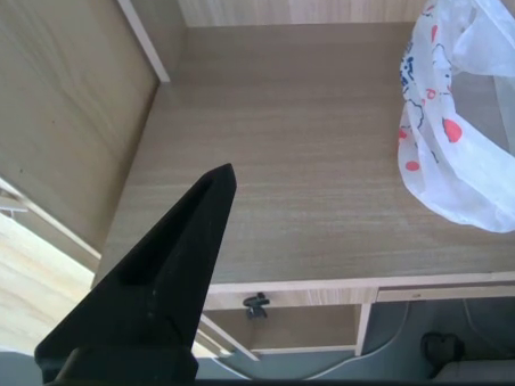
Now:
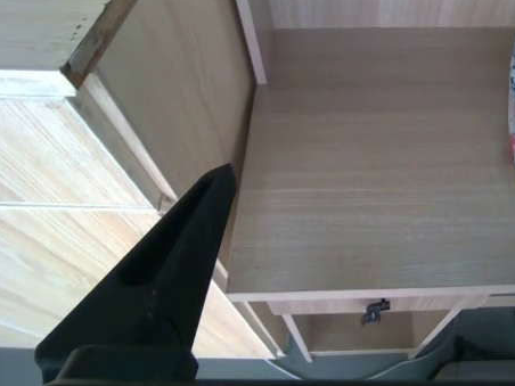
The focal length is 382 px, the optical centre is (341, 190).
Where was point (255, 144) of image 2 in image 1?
[148, 141]
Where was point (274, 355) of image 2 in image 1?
[215, 354]
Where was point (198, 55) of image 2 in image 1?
[55, 52]
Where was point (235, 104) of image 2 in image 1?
[126, 102]
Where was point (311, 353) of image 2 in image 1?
[253, 351]
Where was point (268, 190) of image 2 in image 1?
[152, 187]
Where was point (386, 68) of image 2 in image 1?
[293, 65]
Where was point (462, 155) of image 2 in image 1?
[352, 149]
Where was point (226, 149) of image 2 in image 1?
[113, 146]
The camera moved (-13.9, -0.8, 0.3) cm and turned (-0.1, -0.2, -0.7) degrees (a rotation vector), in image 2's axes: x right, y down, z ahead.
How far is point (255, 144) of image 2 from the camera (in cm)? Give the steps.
In image 1: (148, 141)
Lens distortion: small
With the camera's turn undone = (148, 141) rotated by (0.1, 0.2, 0.7) degrees = (150, 138)
Disparity in x = 150 - 255 = -105 px
Pixels from centre = 150 - 341 = -191 px
Depth = (focal length · move right - pixels from centre · move ahead) / disparity = (382 · (-13.9) - (-191) · 0.3) / (-105) = (-5309.8 - (-57.3)) / (-105) = -5252.5 / (-105) = 50.0 cm
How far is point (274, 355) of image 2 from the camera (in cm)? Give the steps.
In image 1: (215, 354)
Lens distortion: small
With the camera's turn undone = (215, 354) rotated by (0.1, 0.2, 0.7) degrees = (215, 351)
Disparity in x = 215 - 274 = -59 px
Pixels from centre = 215 - 341 = -126 px
Depth = (focal length · move right - pixels from centre · move ahead) / disparity = (382 · (-13.9) - (-126) · 0.3) / (-59) = (-5309.8 - (-37.8)) / (-59) = -5272 / (-59) = 89.4 cm
